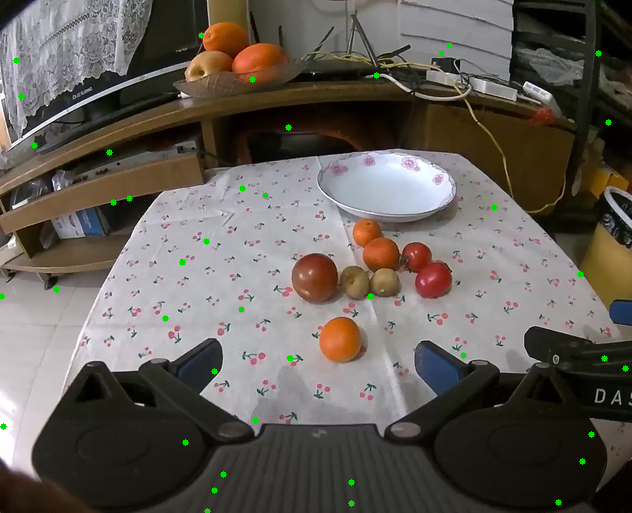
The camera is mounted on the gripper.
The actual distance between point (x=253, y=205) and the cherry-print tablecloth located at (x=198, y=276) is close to 0.14m.
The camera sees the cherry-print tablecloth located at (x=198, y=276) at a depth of 0.30m.
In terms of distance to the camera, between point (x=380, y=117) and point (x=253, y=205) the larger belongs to point (x=380, y=117).
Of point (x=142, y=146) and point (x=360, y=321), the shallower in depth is point (x=360, y=321).
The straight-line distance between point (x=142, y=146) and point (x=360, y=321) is 0.54m.
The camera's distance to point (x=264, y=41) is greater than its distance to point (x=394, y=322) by 0.38m.
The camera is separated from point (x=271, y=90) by 0.41m.
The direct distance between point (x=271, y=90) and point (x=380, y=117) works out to 0.33m.
